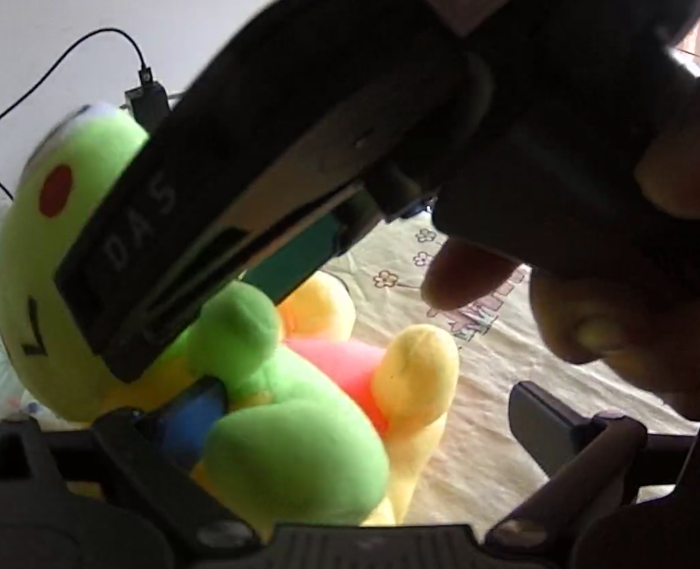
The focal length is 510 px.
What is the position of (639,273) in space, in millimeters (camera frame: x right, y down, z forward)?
(57, -2, 88)

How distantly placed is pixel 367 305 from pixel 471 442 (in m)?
0.123

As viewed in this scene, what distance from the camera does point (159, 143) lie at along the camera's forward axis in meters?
0.070

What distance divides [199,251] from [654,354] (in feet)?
0.285

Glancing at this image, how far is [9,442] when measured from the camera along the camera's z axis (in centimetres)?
7.8

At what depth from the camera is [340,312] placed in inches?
9.62

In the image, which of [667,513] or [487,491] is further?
[487,491]

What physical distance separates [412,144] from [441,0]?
32 millimetres

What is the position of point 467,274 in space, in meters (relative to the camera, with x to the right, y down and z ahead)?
(0.028, -0.002, 0.119)

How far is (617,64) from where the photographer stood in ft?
0.214

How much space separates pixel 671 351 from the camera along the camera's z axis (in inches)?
3.28

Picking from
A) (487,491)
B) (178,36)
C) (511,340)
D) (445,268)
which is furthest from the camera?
(178,36)

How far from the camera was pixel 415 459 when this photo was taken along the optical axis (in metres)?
0.208

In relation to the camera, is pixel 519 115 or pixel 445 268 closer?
pixel 519 115

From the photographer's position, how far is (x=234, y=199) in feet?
0.234

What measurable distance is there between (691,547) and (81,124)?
196mm

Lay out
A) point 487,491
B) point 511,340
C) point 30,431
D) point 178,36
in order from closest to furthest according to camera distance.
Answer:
point 30,431 → point 487,491 → point 511,340 → point 178,36

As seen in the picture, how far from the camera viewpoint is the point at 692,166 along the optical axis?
6.4 cm

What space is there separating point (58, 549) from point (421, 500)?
0.671 ft

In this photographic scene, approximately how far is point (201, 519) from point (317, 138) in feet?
0.188

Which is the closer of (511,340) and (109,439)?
(109,439)

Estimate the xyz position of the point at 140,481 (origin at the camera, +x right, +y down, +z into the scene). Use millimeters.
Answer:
(-34, 32, 73)

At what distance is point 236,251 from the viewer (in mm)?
94
